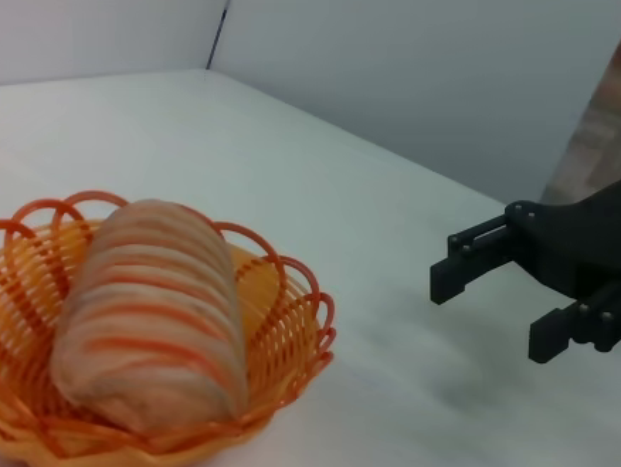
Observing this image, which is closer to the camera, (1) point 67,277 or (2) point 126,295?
(2) point 126,295

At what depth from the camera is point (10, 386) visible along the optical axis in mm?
313

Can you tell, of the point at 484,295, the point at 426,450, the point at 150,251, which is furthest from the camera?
the point at 484,295

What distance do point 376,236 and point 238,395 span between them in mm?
327

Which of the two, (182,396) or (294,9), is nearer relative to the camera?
(182,396)

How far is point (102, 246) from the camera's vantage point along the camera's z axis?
1.070ft

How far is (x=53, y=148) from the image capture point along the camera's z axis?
0.550 metres

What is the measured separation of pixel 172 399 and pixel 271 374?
77 mm

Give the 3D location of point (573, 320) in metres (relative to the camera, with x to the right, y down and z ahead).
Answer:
(0.108, 0.035, 0.351)

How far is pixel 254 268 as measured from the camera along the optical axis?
39.7 cm

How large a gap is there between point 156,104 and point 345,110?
219mm

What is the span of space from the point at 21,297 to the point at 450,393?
0.216 meters

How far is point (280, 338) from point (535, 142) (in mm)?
523

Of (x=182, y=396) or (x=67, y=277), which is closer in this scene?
(x=182, y=396)

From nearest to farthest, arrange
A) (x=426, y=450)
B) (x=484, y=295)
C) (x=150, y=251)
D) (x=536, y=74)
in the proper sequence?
(x=150, y=251) < (x=426, y=450) < (x=484, y=295) < (x=536, y=74)

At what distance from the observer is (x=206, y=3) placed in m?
0.819

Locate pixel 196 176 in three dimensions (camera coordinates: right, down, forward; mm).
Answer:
(-78, -39, 593)

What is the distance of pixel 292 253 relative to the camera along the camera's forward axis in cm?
53.0

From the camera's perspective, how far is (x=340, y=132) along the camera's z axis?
2.761 ft

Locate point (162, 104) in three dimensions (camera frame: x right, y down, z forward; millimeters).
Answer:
(-121, -106, 718)

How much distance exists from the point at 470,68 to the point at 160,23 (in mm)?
286

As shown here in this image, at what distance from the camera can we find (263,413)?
290mm

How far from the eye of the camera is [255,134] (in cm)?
73.6
